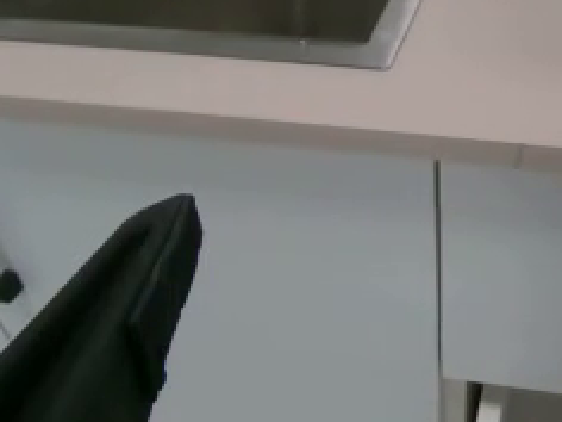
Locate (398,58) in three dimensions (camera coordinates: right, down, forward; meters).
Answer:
(0.075, -0.097, 0.501)

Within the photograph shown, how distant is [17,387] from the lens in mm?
93

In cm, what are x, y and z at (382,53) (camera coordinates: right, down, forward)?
(6.5, -10.0, 50.4)

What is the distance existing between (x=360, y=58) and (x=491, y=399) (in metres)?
0.281

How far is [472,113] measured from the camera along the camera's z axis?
1.444ft

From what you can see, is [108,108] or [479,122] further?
[108,108]

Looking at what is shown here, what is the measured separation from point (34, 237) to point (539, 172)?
37.1 cm

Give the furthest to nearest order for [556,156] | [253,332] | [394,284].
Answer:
[253,332] > [394,284] > [556,156]

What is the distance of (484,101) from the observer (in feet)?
1.478

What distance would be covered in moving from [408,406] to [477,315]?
4.76 inches

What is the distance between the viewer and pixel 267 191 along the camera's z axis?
0.512m

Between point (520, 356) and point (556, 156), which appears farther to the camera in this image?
point (520, 356)

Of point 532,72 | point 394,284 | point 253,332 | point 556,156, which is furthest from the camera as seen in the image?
point 253,332

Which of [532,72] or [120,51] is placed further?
[120,51]

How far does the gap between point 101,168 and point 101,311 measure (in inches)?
17.79

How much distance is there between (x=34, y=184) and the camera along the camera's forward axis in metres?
0.578

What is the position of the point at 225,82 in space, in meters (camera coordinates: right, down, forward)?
(-0.032, -0.077, 0.500)

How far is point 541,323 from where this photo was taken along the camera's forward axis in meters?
0.508

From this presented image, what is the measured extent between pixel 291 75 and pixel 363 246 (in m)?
0.118

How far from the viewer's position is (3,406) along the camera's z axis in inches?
3.55

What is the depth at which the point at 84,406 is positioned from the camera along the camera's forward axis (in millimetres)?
92

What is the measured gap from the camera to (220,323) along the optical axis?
61.0cm

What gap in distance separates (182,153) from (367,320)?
0.172 metres
